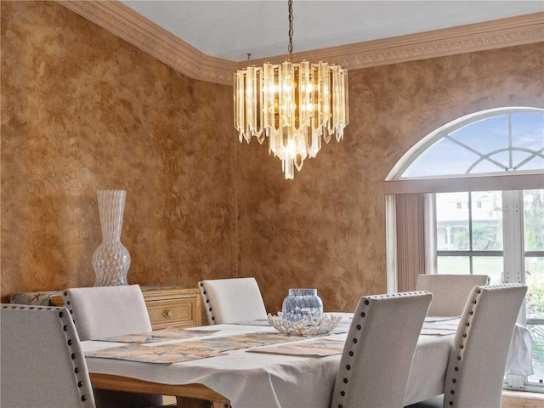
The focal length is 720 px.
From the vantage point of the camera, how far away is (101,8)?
5145 millimetres

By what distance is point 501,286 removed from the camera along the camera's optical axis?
315 cm

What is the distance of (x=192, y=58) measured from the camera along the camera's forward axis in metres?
6.05

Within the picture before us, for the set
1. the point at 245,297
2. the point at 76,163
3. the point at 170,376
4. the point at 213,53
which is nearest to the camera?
the point at 170,376

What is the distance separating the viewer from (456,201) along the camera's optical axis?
5535 millimetres

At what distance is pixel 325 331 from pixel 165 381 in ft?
3.53

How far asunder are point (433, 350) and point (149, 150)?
3308mm

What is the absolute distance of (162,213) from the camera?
5797 mm

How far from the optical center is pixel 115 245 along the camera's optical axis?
4.91m

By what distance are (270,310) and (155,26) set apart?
8.34ft

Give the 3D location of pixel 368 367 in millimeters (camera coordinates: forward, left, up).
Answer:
(2523, -339, -576)

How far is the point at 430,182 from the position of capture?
554 cm

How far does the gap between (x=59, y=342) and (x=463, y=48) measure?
164 inches

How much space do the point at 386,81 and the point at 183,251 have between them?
2163 millimetres

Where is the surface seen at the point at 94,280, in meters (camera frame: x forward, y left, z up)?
(5.15, 1.27, -0.55)

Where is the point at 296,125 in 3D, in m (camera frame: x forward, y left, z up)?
(3.66, -0.12, 0.40)

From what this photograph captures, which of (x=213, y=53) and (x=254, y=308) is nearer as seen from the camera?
(x=254, y=308)

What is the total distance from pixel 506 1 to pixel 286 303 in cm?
272

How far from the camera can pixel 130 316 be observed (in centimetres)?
353

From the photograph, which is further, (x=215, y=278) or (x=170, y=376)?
(x=215, y=278)

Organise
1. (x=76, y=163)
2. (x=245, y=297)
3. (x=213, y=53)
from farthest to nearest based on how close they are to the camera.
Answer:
(x=213, y=53) > (x=76, y=163) > (x=245, y=297)

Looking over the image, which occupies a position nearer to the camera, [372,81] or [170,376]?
[170,376]

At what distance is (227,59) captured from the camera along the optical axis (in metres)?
6.28
